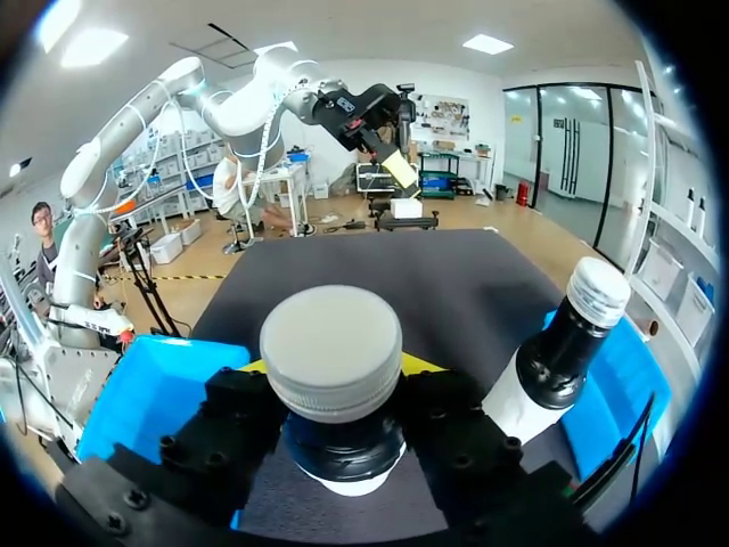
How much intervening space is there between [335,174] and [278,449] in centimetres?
411.6

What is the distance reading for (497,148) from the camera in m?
3.635

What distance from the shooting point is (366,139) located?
0.249 m

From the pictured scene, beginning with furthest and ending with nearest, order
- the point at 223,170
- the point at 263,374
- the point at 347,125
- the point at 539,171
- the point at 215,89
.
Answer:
the point at 539,171, the point at 223,170, the point at 215,89, the point at 347,125, the point at 263,374

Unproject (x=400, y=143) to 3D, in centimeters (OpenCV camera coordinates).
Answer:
(48.4, -119.9, 209.5)

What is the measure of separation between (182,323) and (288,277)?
1.441 meters

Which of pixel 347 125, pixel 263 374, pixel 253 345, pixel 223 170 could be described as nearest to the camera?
pixel 263 374

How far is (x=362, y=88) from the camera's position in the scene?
321.0 centimetres

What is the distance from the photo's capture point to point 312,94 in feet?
0.890

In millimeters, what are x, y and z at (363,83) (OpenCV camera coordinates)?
(222, -3037, 3166)

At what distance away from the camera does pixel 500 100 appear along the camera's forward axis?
10.244ft

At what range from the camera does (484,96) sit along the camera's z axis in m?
3.130

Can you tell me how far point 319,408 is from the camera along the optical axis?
63 millimetres

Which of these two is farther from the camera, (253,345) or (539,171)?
(539,171)

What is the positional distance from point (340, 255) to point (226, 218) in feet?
6.741

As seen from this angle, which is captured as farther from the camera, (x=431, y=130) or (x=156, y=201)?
(x=431, y=130)

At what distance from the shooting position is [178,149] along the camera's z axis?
326.5cm

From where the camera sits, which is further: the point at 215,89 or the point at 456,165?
the point at 456,165

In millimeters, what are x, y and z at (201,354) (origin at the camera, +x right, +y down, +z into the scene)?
(-158, 94, 207)

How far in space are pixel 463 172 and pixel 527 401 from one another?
4.610 metres

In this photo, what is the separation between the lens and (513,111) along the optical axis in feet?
9.879

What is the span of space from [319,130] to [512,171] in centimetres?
364.7

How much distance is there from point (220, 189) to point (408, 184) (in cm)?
213.1
